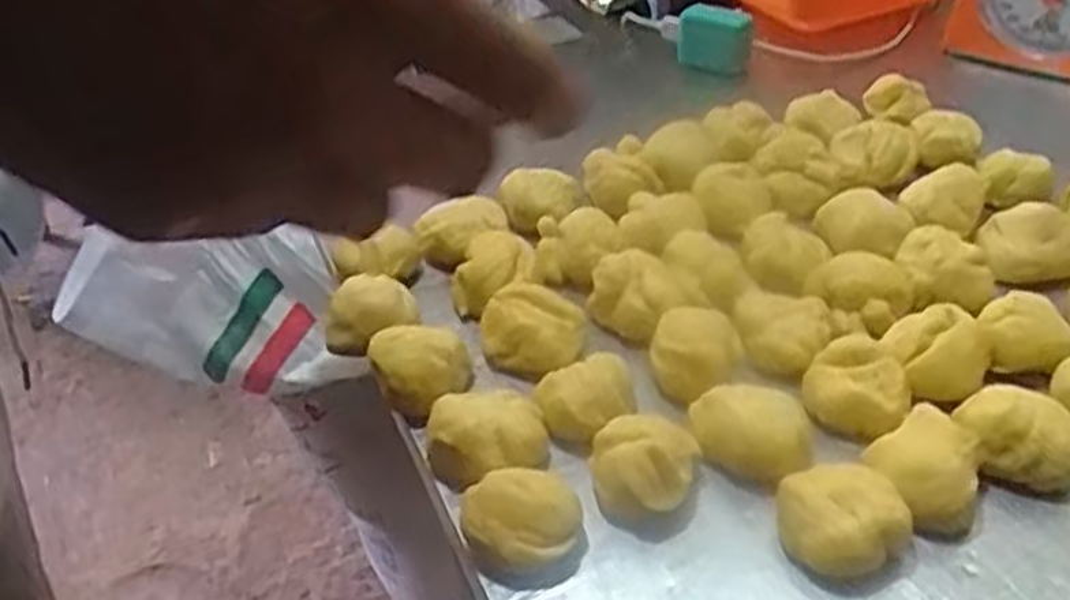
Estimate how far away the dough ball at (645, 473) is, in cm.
41.3
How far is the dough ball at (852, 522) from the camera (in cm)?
39.1
